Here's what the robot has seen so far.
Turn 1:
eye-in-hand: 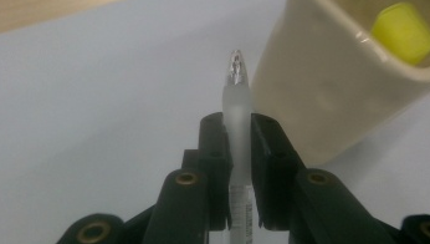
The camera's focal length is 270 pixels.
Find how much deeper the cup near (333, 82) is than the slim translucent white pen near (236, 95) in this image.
Approximately 0.036 m
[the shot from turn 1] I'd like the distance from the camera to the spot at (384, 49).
Approximately 0.109 m
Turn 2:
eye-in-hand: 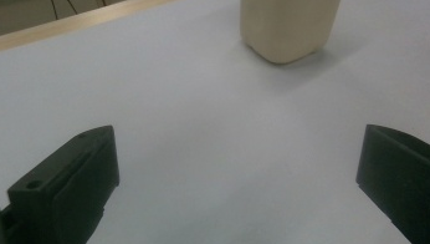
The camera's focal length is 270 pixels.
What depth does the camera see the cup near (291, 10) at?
Approximately 0.240 m
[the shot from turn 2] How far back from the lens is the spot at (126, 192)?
Approximately 0.196 m
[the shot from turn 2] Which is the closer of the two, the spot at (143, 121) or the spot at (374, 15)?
The spot at (143, 121)
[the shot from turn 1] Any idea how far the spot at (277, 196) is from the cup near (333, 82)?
Approximately 0.077 m
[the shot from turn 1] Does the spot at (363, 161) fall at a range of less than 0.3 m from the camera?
Yes
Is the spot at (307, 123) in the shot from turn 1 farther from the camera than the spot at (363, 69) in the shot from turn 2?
No
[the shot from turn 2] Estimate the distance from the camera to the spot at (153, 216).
Approximately 0.183 m
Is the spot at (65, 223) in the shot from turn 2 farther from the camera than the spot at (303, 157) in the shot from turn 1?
No
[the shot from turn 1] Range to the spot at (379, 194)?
Approximately 0.197 m
